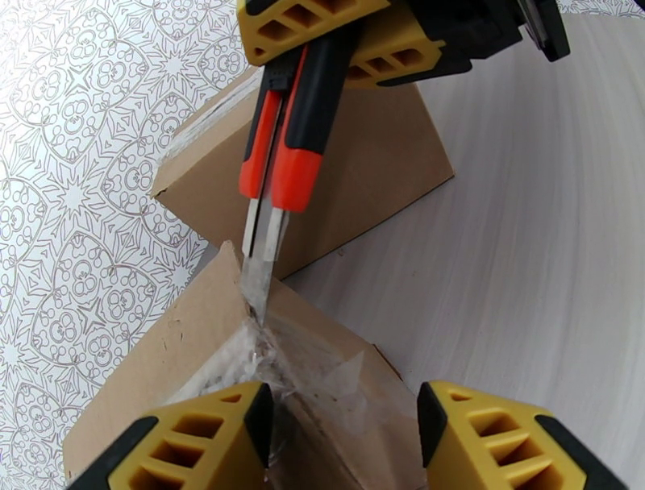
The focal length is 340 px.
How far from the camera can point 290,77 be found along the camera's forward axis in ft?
0.323

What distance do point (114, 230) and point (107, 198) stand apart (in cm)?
4.5

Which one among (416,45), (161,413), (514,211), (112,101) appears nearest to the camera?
(161,413)

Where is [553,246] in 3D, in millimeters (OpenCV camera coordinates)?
(165, 9, 227)

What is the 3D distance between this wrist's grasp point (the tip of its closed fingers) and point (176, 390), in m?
0.078

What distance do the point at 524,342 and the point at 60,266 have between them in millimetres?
511

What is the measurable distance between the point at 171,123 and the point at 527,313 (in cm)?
50.1

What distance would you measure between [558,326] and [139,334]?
0.508 metres

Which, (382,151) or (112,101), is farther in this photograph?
(112,101)

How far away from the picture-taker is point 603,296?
184 mm

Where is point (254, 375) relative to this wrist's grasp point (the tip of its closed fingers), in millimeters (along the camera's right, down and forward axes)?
(-31, -2, 11)

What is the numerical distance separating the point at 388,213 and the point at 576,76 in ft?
0.974

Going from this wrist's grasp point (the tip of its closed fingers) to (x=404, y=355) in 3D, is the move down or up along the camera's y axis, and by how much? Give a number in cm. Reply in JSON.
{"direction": "down", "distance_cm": 4.5}

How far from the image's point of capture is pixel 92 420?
135mm

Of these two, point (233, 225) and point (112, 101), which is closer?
point (233, 225)

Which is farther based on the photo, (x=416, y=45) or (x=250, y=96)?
(x=250, y=96)

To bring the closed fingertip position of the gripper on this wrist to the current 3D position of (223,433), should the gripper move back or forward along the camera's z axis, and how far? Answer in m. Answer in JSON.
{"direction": "back", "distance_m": 0.032}

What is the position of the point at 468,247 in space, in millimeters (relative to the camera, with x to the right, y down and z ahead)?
(104, 11, 269)

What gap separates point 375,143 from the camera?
264 mm

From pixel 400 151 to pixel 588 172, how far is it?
177 mm

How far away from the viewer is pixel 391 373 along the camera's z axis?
0.750 ft

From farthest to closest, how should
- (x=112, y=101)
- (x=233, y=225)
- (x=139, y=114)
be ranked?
1. (x=139, y=114)
2. (x=112, y=101)
3. (x=233, y=225)

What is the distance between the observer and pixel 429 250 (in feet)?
0.939

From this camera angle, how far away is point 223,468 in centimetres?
5.0

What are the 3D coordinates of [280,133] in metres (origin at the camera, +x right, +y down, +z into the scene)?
(-0.020, -0.033, 0.108)

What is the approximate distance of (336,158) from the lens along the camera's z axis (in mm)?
266

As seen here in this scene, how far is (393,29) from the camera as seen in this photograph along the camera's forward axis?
0.088 metres
